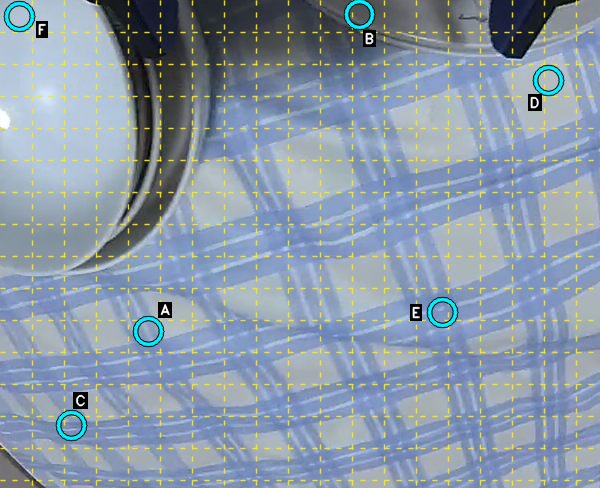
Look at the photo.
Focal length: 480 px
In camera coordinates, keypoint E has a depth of 216 mm.
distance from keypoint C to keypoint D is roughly 364 mm
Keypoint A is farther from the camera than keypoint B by 105 mm.
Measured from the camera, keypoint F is 151 mm away.
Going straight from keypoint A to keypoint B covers 190 mm.
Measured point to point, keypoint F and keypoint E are 223 mm apart.
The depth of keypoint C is 309 mm.
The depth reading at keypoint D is 169 mm.
